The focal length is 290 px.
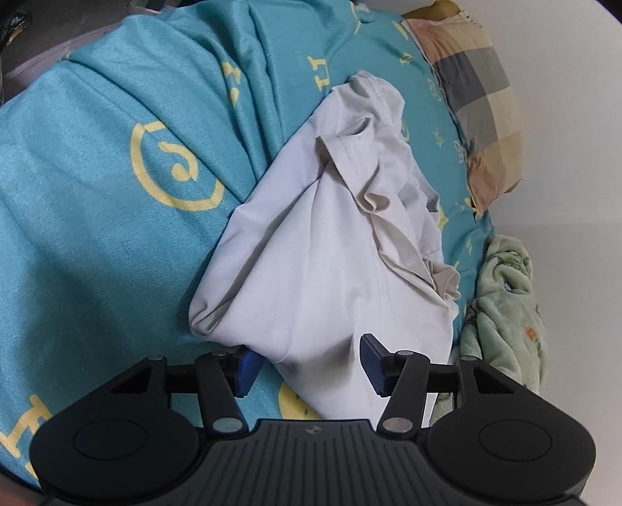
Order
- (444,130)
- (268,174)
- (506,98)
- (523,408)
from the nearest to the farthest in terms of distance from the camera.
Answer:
(523,408) → (268,174) → (444,130) → (506,98)

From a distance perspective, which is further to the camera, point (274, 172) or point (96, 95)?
point (274, 172)

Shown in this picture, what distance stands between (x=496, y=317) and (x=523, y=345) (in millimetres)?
105

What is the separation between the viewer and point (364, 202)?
22.3 cm

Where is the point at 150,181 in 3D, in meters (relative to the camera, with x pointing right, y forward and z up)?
(-0.097, 0.146, 0.053)

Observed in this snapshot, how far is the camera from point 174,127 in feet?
0.51

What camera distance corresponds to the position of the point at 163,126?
0.501 ft

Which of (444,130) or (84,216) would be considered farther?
(444,130)

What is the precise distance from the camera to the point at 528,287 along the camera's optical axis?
0.74 m

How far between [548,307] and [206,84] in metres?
1.27

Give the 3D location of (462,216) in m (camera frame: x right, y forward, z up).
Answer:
(0.417, 0.731, 0.155)

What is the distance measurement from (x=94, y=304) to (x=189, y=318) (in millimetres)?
56

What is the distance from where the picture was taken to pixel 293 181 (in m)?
0.21

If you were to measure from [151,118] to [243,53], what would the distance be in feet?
0.32

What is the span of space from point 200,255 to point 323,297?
0.08 metres

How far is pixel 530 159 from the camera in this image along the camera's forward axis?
968 millimetres

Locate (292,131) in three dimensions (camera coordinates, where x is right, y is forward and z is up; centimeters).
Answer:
(-1.8, 22.4, 11.8)

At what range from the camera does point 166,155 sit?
15.3cm

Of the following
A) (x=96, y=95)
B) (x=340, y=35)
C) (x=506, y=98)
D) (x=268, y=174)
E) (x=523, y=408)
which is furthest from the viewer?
(x=506, y=98)

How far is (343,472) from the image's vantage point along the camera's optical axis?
46mm

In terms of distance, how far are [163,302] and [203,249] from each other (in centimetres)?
4.1

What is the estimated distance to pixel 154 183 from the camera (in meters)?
0.15
